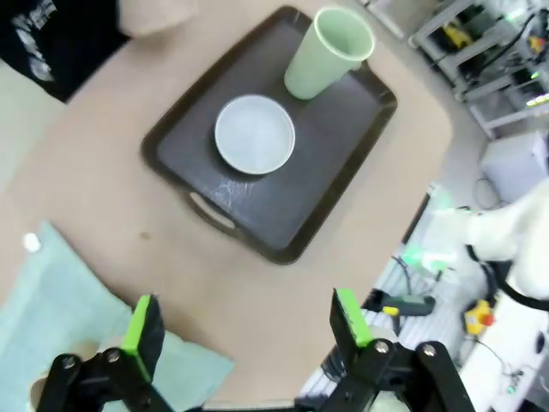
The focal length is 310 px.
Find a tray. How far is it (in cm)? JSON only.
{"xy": [334, 163], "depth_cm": 51.3}
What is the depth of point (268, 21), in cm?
47.8
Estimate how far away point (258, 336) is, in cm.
46.2
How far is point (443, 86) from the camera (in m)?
1.846
